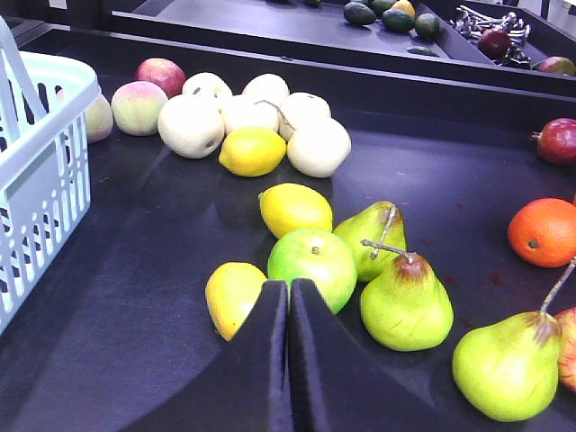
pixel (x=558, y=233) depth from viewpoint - 47.7 cm.
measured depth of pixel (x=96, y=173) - 55.5 cm.
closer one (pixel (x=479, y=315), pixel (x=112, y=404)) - Pixel (x=112, y=404).
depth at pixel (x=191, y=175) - 58.0 cm.
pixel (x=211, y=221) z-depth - 50.8 cm.
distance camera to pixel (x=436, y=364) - 39.0 cm.
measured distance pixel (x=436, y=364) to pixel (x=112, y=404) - 26.3 cm.
